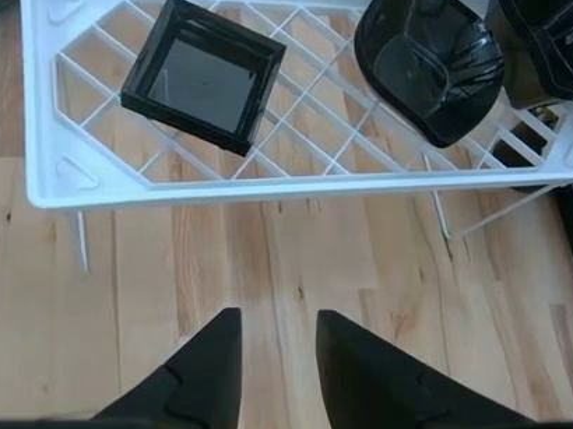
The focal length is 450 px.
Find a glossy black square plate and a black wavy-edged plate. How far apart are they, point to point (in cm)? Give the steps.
Glossy black square plate: at (203, 71), depth ≈ 21.7 cm
Black wavy-edged plate: at (429, 66), depth ≈ 22.8 cm
Gap across the image ≈ 11.4 cm
Depth gap = 22.8 − 21.7 = 1.1 cm
Distance = √(gap across the image² + depth gap²) = √(11.4² + 1.1²) = 11.5 cm
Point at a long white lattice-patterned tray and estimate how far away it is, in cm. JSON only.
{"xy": [69, 179], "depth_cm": 21.2}
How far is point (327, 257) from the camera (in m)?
0.391
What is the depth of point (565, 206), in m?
0.465
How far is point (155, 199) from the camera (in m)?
0.199
